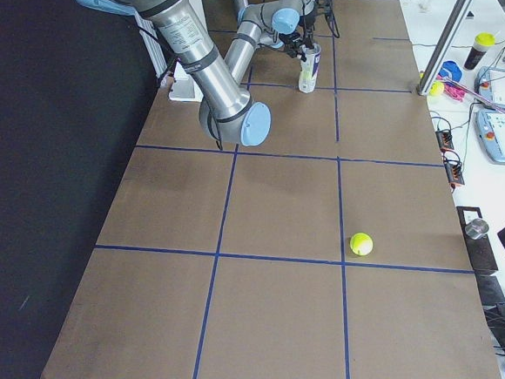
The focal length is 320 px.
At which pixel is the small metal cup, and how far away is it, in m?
(476, 228), 1.081 m
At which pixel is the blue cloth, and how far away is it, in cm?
(448, 69), 167.4 cm
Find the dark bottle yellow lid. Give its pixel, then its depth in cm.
(483, 40), 156.1 cm
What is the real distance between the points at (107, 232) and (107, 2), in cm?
72.4
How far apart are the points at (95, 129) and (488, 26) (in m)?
2.196
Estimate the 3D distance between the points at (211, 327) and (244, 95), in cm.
64.6
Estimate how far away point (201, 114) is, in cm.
92.3
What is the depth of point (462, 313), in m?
0.921
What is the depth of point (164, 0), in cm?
60.0
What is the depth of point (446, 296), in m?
0.947
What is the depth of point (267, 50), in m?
1.620
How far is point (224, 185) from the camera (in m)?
1.166
